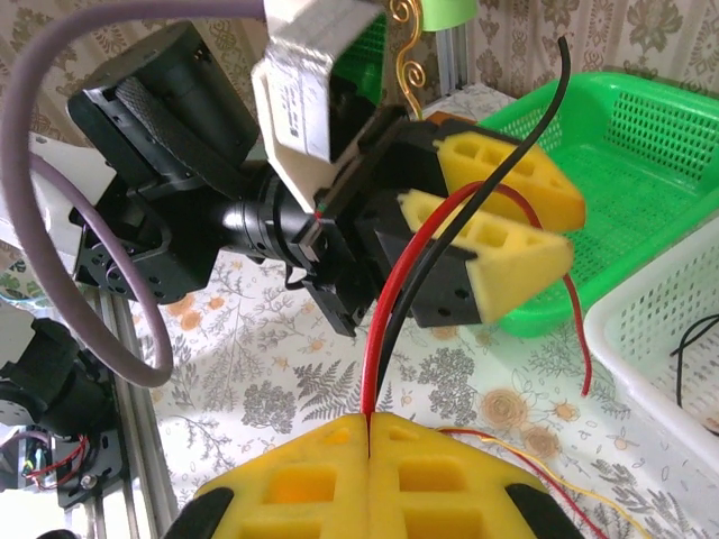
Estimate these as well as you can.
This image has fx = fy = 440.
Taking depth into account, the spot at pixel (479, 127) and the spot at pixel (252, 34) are 589 millimeters apart.
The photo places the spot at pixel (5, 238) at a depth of 247 millimeters.
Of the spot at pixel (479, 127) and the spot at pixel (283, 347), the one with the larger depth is the spot at pixel (283, 347).
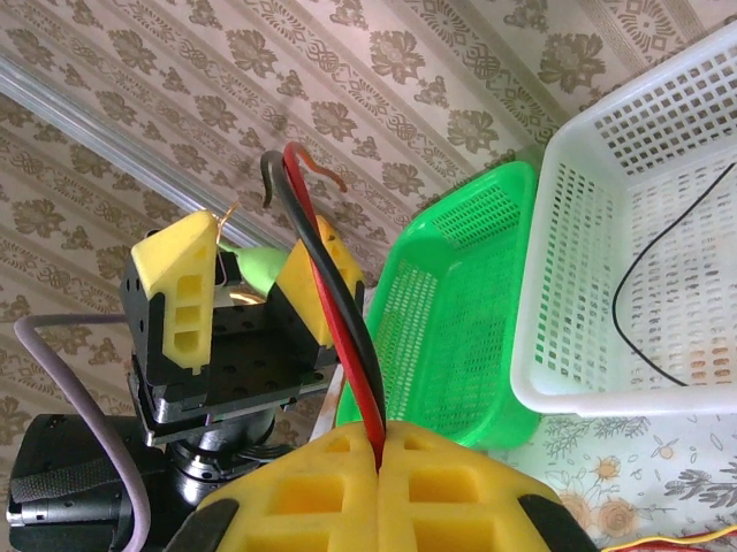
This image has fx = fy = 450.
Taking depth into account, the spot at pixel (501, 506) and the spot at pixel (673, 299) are 428 millimeters apart.
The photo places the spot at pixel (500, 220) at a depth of 640 millimeters.
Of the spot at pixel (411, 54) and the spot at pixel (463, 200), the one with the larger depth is the spot at pixel (463, 200).
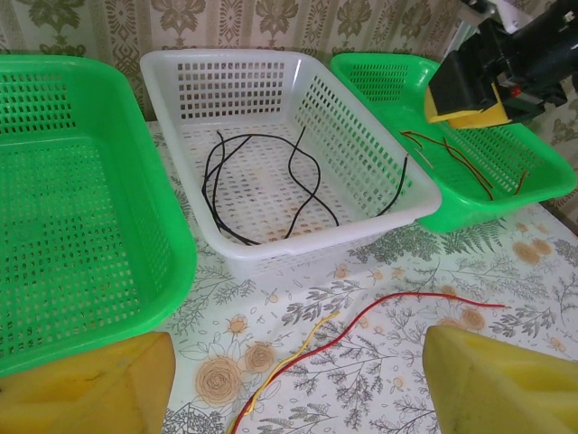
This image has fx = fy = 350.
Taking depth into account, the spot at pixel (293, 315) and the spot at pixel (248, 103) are 348 millimeters apart.
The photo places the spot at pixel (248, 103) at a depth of 558 millimeters.
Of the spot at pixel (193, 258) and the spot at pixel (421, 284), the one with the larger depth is the spot at pixel (421, 284).
